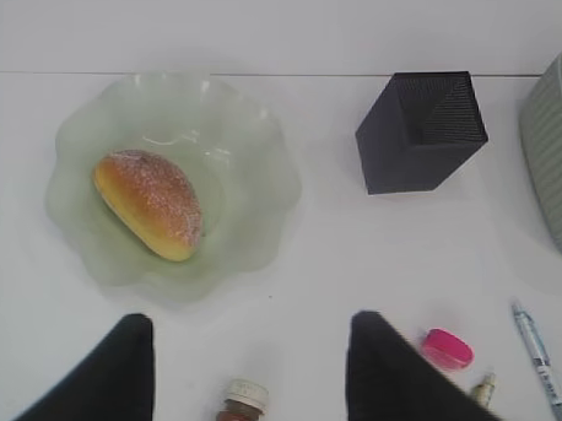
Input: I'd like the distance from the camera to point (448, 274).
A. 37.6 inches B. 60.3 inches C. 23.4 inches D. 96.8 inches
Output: C
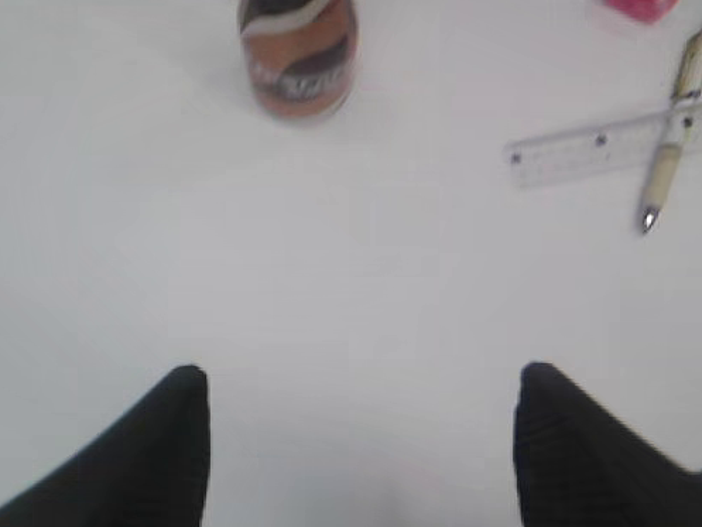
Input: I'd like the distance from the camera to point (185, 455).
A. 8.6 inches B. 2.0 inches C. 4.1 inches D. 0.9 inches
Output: C
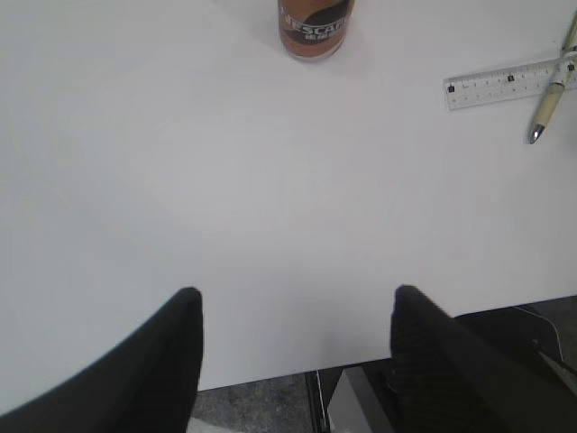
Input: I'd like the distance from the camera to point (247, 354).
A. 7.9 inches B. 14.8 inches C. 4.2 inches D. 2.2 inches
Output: B
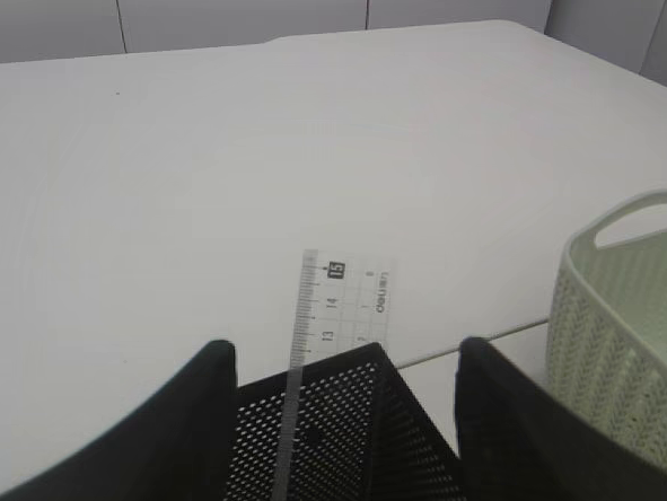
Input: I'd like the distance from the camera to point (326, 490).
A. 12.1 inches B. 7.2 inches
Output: B
